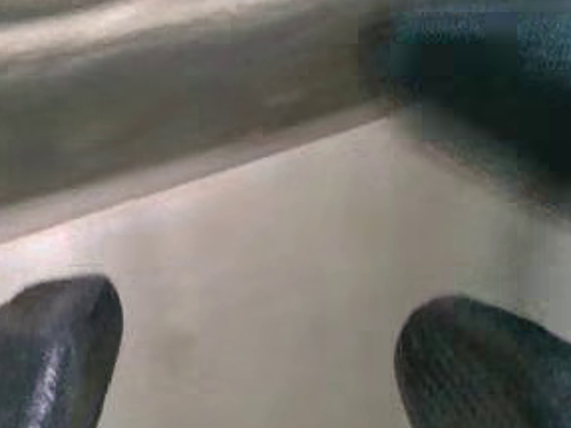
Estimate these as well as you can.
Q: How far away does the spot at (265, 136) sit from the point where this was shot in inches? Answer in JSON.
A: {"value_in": 19.6}
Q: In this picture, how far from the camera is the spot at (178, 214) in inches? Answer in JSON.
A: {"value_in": 18.9}
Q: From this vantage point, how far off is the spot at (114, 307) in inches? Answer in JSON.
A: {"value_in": 3.9}
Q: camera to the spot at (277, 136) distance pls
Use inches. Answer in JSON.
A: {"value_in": 19.8}
